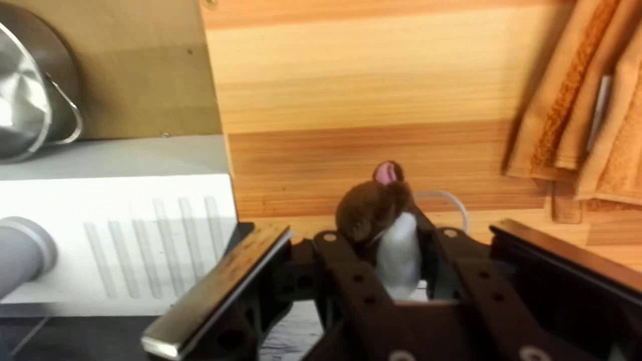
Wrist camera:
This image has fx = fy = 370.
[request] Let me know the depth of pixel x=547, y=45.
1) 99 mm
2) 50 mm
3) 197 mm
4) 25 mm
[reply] 3
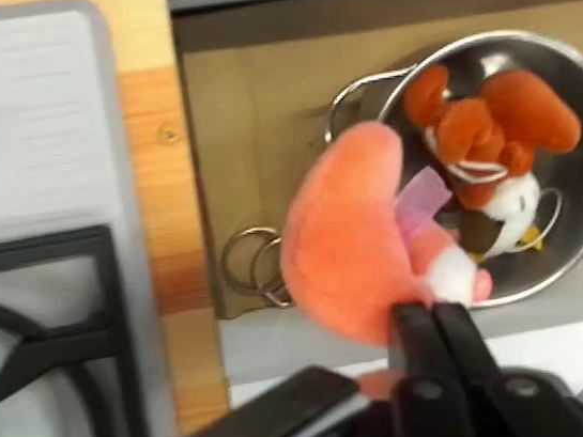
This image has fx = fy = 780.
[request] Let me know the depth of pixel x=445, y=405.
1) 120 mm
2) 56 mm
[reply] 1
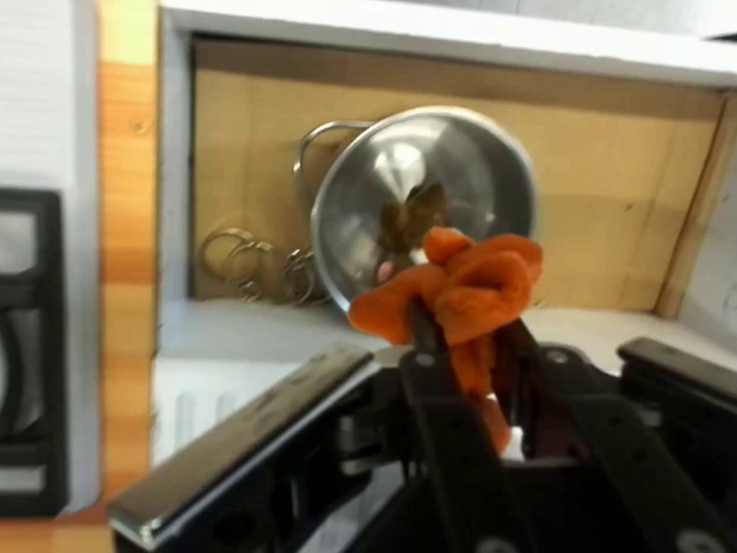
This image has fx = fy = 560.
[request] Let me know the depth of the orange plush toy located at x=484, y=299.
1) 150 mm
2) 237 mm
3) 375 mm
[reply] 1
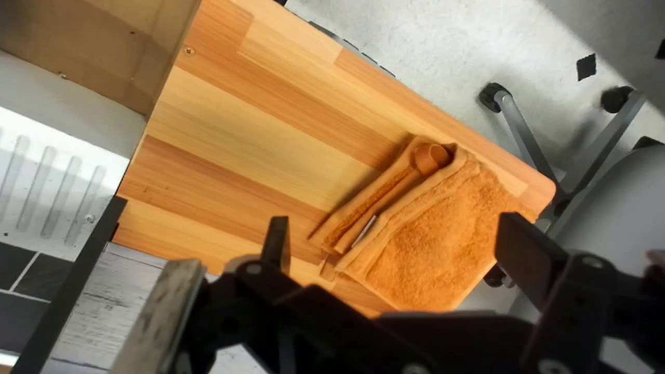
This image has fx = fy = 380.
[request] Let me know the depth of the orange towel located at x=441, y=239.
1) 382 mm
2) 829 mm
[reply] 1
